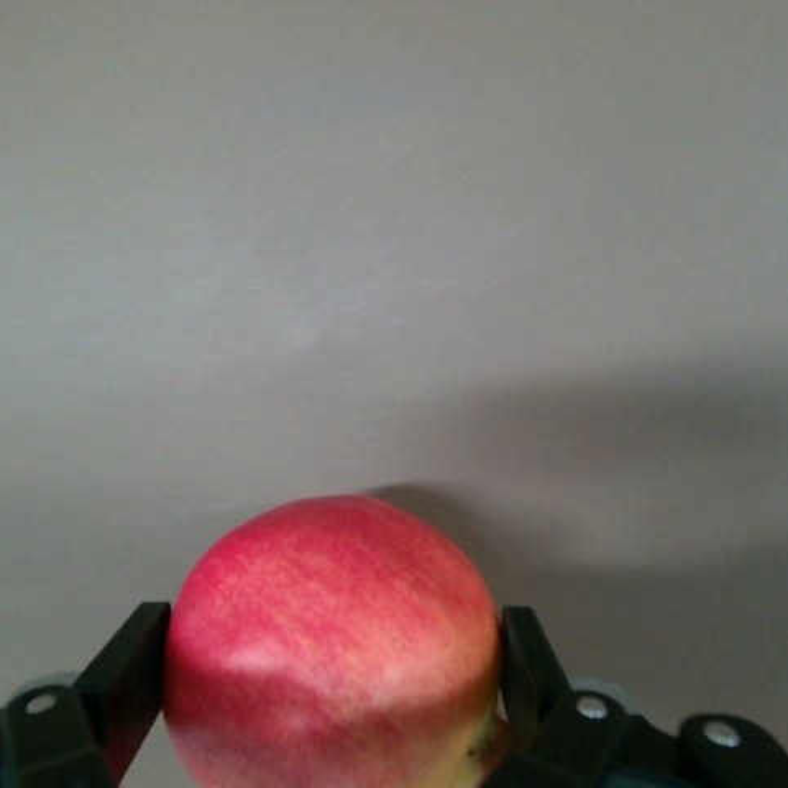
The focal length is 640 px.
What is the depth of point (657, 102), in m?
0.178
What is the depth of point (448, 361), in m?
0.194
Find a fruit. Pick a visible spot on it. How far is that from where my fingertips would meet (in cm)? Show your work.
Where the fingertips would meet: pixel (341, 627), depth: about 16.4 cm
Fruit: pixel (334, 655), depth: about 12.3 cm
Forward = object depth - fingertip depth = 12.3 - 16.4 = -4.1 cm
Right of the fingertips: about 0.1 cm
Down from the fingertips: about -1.0 cm
Total distance = sqrt(forward^2 + right^2 + down^2) = sqrt((-4.1)^2 + 0.1^2 + (-1.0)^2) = 4.2 cm
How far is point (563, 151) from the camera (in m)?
0.184
